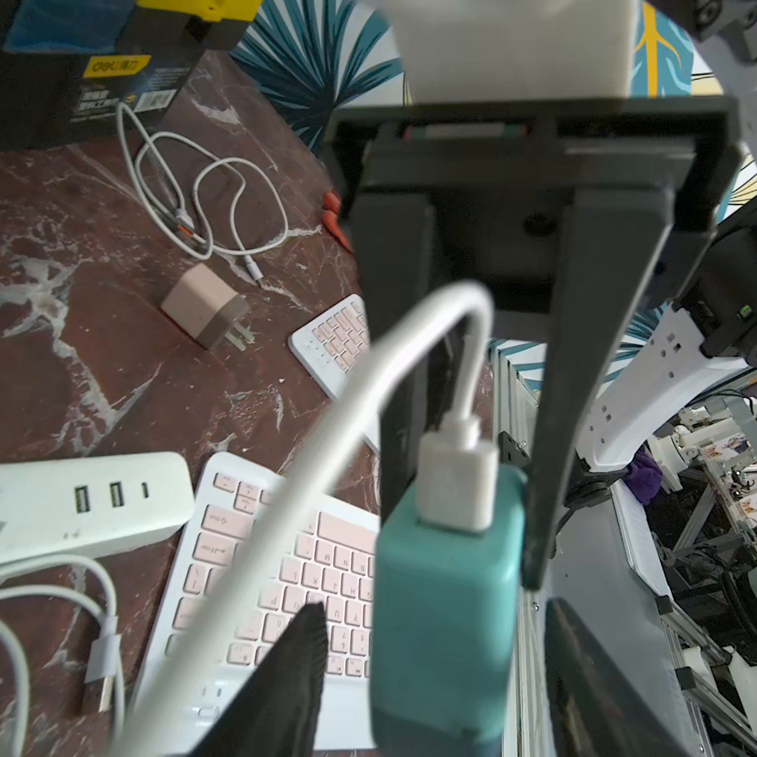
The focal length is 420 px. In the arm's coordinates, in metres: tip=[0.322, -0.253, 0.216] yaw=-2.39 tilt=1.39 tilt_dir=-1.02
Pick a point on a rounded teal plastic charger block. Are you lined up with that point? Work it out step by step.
Rounded teal plastic charger block: at (445, 622)
Spot straight below the gripper: (100, 745)
Offset right in the picture ≈ -0.015 m, after correcting for the viewing angle (in raw pixels, the point is right of the landing spot)
Offset up in the picture ≈ -0.009 m, after correcting for the viewing angle (in raw pixels, the point is above the landing spot)
Picture right, in the arm's axes = (cos(yaw), sin(yaw)) = (cos(-2.39), sin(-2.39)) = (-0.731, -0.683)
Picture up, in the arm's axes = (-sin(yaw), cos(yaw)) = (0.683, -0.731)
Move = offset right * picture right + offset up * picture up = -0.015 * (-0.731, -0.683) + (-0.009) * (0.683, -0.731) = (0.005, 0.017) m
New position = tip + move = (0.322, -0.253) + (0.005, 0.017) = (0.327, -0.236) m
Length of the move = sqrt(0.005^2 + 0.017^2) = 0.018 m
Lined up (within 0.02 m)? 0.018 < 0.02, so yes
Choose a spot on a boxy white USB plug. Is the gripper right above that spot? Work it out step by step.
Boxy white USB plug: at (454, 486)
Spot straight below the gripper: (100, 745)
Offset right in the picture ≈ -0.025 m, after correcting for the viewing angle (in raw pixels, the point is right of the landing spot)
Offset up in the picture ≈ 0.007 m
Picture right, in the arm's axes = (cos(yaw), sin(yaw)) = (cos(-2.39), sin(-2.39)) = (-0.731, -0.683)
Picture up, in the arm's axes = (-sin(yaw), cos(yaw)) = (0.683, -0.731)
Move = offset right * picture right + offset up * picture up = -0.025 * (-0.731, -0.683) + 0.007 * (0.683, -0.731) = (0.023, 0.012) m
New position = tip + move = (0.322, -0.253) + (0.023, 0.012) = (0.345, -0.241) m
Length of the move = sqrt(0.023^2 + 0.012^2) = 0.026 m
Lined up (within 0.02 m)? 0.026 >= 0.02, so no
